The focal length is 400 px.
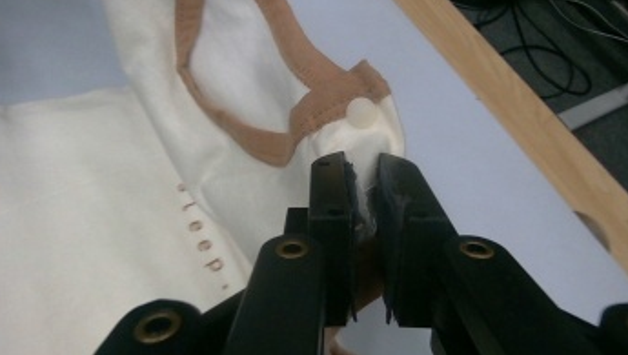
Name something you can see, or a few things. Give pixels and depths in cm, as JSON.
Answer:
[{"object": "round snap", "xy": [359, 113], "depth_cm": 10.1}]

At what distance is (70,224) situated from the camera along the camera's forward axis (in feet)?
0.789

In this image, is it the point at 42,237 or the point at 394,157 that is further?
the point at 42,237

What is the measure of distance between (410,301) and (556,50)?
177.9 centimetres

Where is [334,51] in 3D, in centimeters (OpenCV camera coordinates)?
(1.8, -11.5, 35.8)

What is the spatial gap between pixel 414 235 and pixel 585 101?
5.413ft

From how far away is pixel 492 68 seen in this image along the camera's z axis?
1.403 feet

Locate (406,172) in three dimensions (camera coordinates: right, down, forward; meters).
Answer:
(0.022, -0.001, 0.092)

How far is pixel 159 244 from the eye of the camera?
245 mm

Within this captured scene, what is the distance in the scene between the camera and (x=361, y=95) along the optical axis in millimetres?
103

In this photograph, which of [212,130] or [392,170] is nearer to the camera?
[392,170]

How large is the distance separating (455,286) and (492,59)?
439 millimetres

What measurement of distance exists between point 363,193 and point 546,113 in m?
0.397

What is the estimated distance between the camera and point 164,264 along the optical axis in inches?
9.48

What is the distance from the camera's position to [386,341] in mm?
246

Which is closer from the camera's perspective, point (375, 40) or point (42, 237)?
point (42, 237)

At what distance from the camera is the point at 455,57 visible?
424 millimetres

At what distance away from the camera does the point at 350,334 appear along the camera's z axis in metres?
0.244
